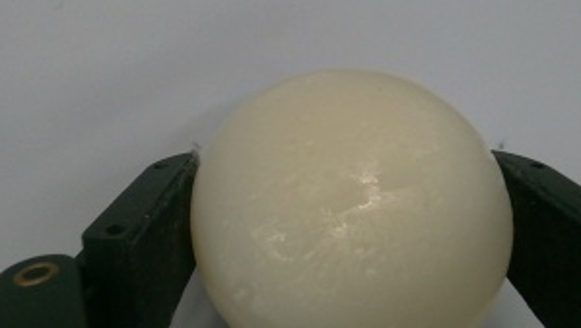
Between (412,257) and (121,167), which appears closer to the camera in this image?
(412,257)

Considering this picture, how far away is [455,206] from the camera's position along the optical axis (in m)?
0.07

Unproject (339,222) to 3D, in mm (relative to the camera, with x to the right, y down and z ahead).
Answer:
(8, 10, 70)

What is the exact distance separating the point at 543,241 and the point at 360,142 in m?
0.04

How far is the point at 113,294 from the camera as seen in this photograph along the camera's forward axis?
0.221ft

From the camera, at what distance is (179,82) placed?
133 mm

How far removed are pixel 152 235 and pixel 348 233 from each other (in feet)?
0.11

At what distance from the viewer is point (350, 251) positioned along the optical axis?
6.9 cm

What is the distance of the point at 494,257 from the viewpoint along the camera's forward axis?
0.242 ft

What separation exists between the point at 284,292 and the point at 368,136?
0.101 ft

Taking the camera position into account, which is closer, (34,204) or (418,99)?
(418,99)

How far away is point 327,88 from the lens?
85mm

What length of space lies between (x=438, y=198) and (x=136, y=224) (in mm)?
51

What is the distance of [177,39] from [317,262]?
101 millimetres

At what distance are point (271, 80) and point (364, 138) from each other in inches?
2.55

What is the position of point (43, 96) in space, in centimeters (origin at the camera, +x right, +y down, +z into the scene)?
(-7.5, -2.1, 12.9)

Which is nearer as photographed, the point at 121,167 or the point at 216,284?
the point at 216,284

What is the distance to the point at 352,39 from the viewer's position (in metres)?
0.14

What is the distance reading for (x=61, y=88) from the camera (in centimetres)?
13.1

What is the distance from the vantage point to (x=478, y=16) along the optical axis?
15.0cm

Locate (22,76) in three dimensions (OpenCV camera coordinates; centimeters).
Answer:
(-8.4, -2.7, 13.2)
